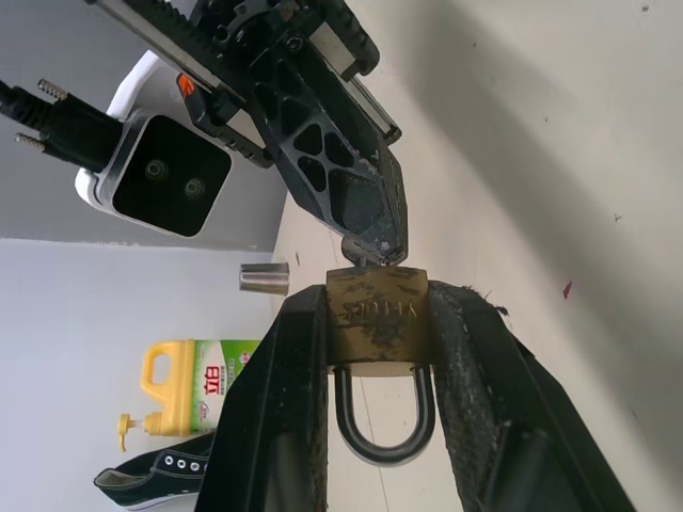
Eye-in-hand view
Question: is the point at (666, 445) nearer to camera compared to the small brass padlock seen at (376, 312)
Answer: no

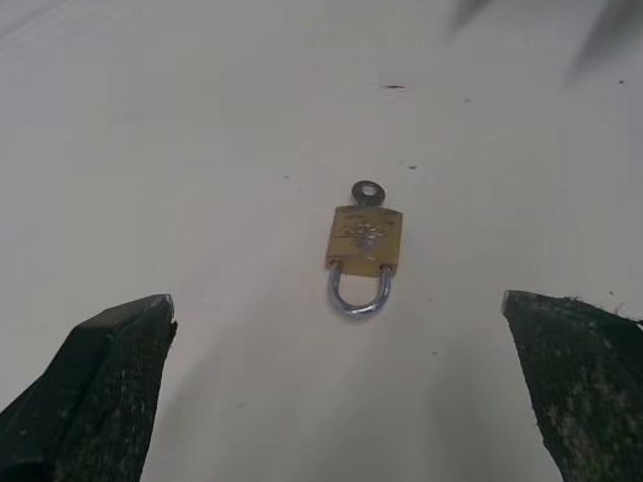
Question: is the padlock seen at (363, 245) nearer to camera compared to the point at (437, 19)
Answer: yes

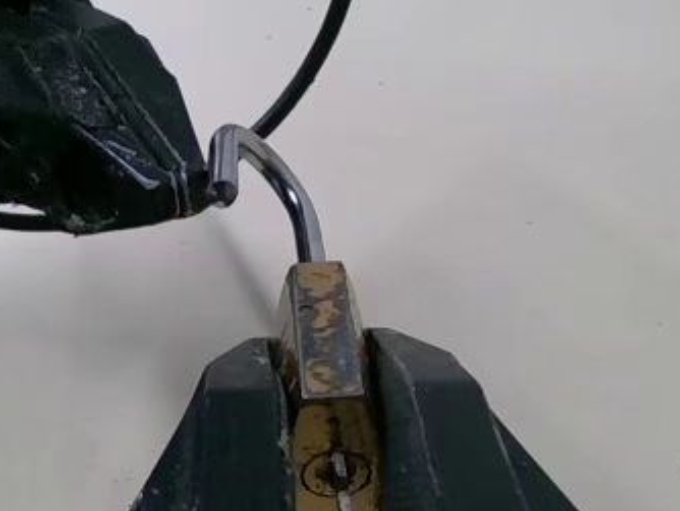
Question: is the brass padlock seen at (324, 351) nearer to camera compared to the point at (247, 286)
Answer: yes

